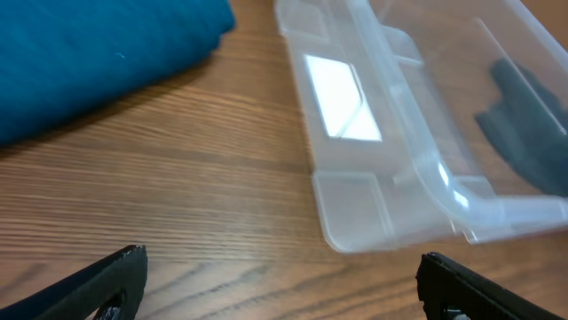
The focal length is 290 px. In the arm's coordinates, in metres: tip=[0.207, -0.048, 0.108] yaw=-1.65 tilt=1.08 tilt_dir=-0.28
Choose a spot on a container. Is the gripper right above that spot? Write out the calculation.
Container: pixel (430, 76)
Going straight down, the gripper lands at: (216, 306)
Gap right in the image ≈ 0.276 m
Gap up in the image ≈ 0.324 m
Image right, in the arm's axes = (cos(yaw), sin(yaw)) = (cos(-1.65), sin(-1.65)) = (-0.079, -0.997)
Image up, in the arm's axes = (-sin(yaw), cos(yaw)) = (0.997, -0.079)
Move = gap right * image right + gap up * image up = 0.276 * (-0.079, -0.997) + 0.324 * (0.997, -0.079) = (0.301, -0.301) m
New position = tip + move = (0.207, -0.048) + (0.301, -0.301) = (0.508, -0.349) m
Distance to move = sqrt(0.301^2 + (-0.301)^2) = 0.426 m
Lined up (within 0.02 m)? 0.426 >= 0.02, so no
